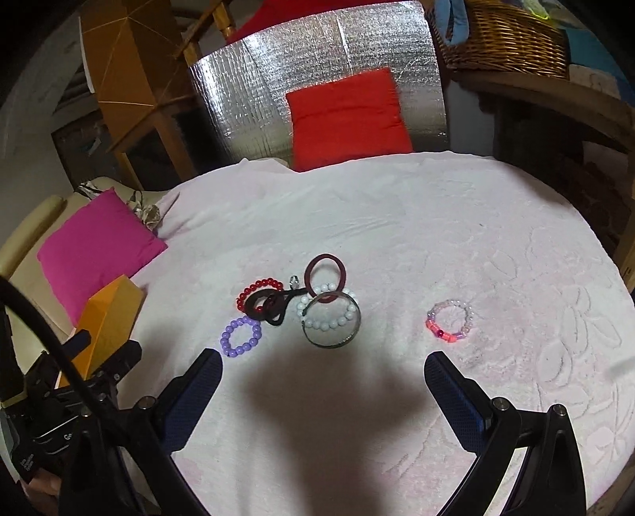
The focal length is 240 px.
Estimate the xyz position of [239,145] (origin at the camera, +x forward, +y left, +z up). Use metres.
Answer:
(0.968, 0.381, 0.628)

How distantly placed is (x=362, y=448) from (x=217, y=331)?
0.227m

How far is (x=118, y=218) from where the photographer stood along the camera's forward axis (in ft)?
1.760

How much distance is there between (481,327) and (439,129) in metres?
0.914

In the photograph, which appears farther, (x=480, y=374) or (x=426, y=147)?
(x=426, y=147)

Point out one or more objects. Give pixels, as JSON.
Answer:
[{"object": "red bead bracelet", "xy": [258, 283]}, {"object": "orange box", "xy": [107, 318]}, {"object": "black cord", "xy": [274, 308]}, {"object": "purple bead bracelet", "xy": [241, 336]}, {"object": "maroon ring", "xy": [326, 278]}, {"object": "white bead bracelet", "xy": [328, 312]}]

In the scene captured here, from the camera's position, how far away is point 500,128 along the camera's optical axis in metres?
0.651

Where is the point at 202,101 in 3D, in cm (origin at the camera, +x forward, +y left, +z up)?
(79.5, 54.5, 81.6)

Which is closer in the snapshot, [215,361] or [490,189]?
[215,361]

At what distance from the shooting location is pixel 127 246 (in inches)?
20.63

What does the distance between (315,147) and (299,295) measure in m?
0.629

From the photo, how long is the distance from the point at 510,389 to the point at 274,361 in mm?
233

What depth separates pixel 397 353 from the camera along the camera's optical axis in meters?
0.212

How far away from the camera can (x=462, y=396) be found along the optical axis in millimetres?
71

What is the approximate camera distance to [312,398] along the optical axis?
20.3 centimetres

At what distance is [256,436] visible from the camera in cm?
18.6

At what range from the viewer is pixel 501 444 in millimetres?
43

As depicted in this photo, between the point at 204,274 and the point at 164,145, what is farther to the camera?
the point at 164,145
